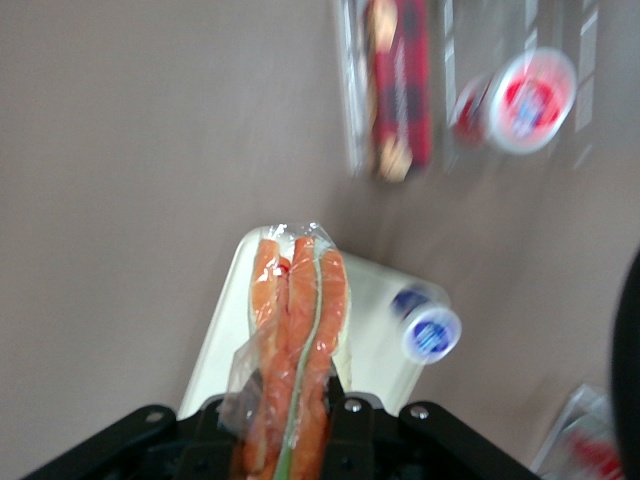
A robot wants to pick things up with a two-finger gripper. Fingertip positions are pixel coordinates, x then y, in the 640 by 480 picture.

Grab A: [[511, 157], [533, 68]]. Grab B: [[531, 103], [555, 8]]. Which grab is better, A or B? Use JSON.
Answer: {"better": "A", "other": "finger_hits_object"}

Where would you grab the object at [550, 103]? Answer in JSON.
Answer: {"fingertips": [[502, 160], [513, 61]]}

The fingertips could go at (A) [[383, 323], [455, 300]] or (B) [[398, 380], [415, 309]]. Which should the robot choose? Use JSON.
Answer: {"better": "A", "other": "finger_hits_object"}

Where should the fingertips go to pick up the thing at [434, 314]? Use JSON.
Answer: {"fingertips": [[392, 343], [456, 305]]}

